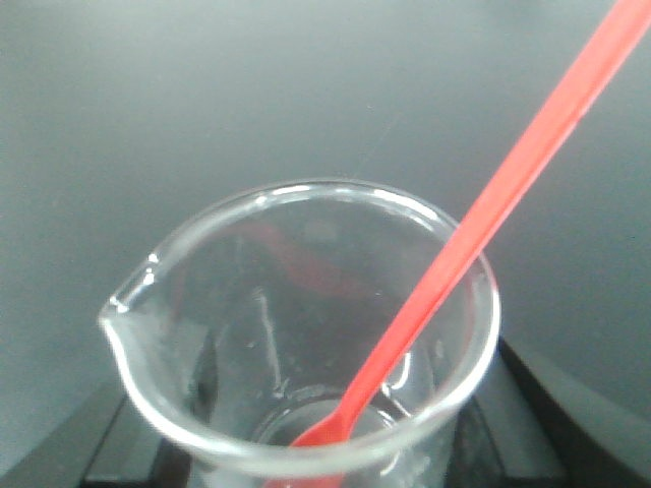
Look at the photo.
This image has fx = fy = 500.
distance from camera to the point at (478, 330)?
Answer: approximately 83 mm
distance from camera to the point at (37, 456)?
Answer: approximately 69 mm
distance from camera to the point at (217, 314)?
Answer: approximately 114 mm
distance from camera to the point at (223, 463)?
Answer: approximately 67 mm
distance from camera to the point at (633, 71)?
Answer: approximately 328 mm
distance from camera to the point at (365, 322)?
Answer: approximately 130 mm
